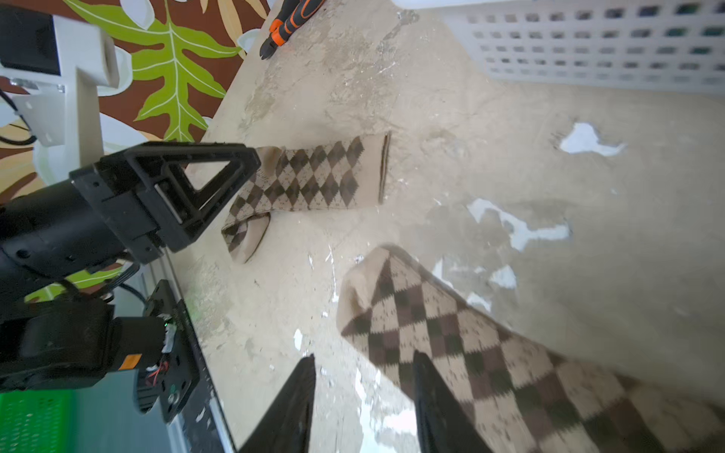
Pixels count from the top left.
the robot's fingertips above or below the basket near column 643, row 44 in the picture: below
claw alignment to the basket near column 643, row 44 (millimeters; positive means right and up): [+132, +106]
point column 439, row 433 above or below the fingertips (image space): below
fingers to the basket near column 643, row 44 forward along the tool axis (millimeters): 81
